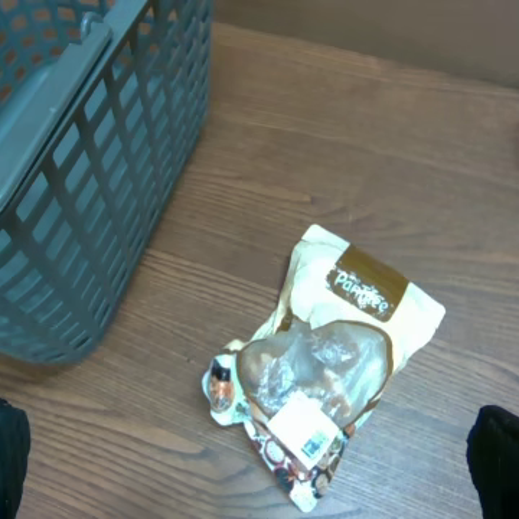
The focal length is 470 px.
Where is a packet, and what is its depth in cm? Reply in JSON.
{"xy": [294, 382], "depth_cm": 38.7}
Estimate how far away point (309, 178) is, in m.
0.53
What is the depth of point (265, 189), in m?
0.53
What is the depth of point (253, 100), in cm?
59.4
